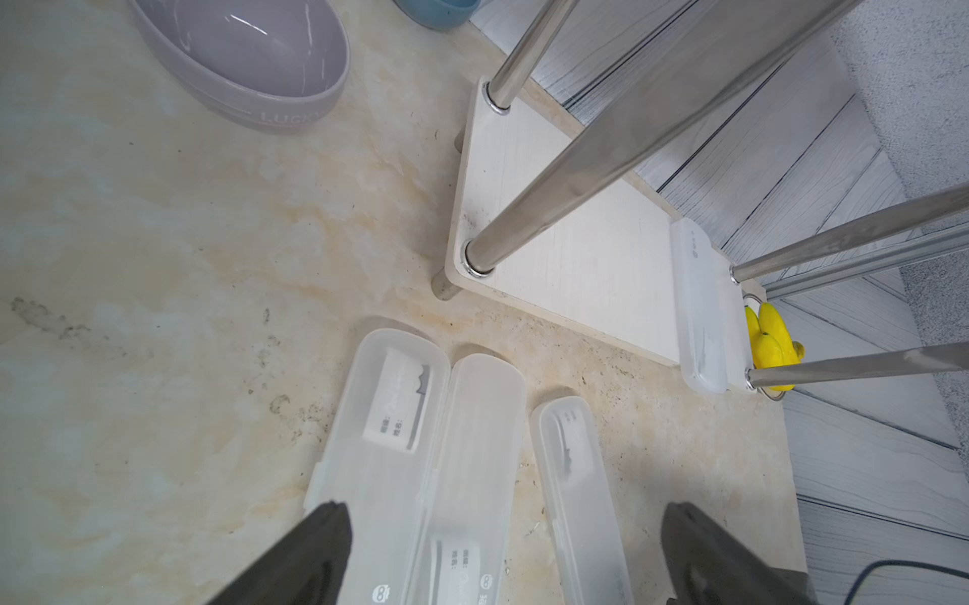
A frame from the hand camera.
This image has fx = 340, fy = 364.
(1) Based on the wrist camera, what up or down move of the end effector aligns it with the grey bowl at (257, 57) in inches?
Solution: up: 5.4
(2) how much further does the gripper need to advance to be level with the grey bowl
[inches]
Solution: 9.3
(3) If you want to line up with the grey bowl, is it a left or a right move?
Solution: left
